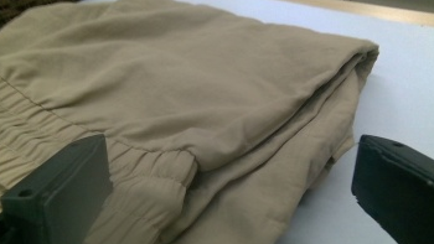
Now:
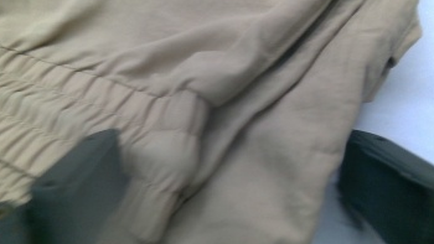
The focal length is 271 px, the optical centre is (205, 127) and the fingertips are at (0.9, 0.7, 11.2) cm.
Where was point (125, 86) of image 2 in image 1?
[125, 144]
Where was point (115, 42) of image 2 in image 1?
[125, 113]
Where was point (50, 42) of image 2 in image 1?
[72, 105]
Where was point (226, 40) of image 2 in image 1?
[213, 123]
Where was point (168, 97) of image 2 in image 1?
[158, 154]
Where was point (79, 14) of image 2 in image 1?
[101, 87]
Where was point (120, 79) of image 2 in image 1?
[122, 140]
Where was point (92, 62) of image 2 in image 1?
[103, 127]
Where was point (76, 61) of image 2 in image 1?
[90, 123]
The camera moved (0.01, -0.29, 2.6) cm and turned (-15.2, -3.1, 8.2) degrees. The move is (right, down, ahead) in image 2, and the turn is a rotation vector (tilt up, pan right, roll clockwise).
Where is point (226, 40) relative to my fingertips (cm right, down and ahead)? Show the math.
In image 1: (213, 123)
Lens distortion: small, but there's too little parallax to triangulate reliably
Estimated depth ≈ 11.1 cm
Right of the camera = (x - centre x) · depth / focal length = (226 - 205) · 11.1 / 271 = 0.9 cm
Down from the camera = (y - centre y) · depth / focal length = (40 - 127) · 11.1 / 271 = -3.6 cm
Offset = (right, down, depth) - fingertips = (0.9, -3.6, 11.1) - (0.9, 0.7, 11.2) = (0.0, -4.3, -0.1) cm
Would closing now pinch that exact spot? no
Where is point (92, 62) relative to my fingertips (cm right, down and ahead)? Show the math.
In image 1: (103, 127)
Lens distortion: small
With the camera's turn undone = (103, 127) rotated by (15.2, 3.1, -8.2) degrees = (113, 68)
Disparity in x = 113 - 92 = 21 px
Pixels from centre = 113 - 205 = -92 px
Depth = (focal length · move right - pixels from centre · move ahead) / disparity = (271 · 0.01 - (-92) · 2.6) / 21 = (2.71 - (-239.2)) / 21 = 241.91 / 21 = 11.5 cm
Right of the camera = (x - centre x) · depth / focal length = (92 - 205) · 11.5 / 271 = -4.8 cm
Down from the camera = (y - centre y) · depth / focal length = (62 - 127) · 11.5 / 271 = -2.8 cm
Offset = (right, down, depth) - fingertips = (-4.8, -2.8, 11.5) - (0.9, 0.7, 11.2) = (-5.7, -3.5, 0.3) cm
Would closing now pinch that exact spot? no
